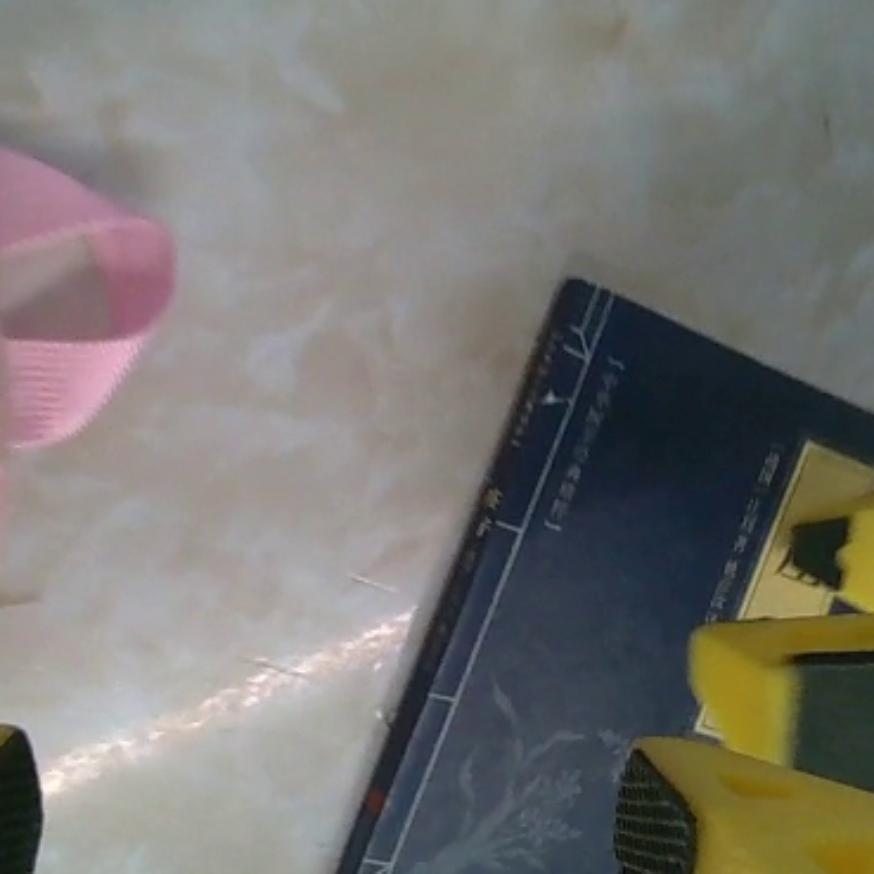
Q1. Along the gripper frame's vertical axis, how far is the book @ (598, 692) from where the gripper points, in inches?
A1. Move the gripper 4.3 inches down.

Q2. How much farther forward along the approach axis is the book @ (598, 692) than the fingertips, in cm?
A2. 13.8 centimetres or so.

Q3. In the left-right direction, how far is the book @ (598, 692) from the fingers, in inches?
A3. About 3.0 inches to the right, I think.

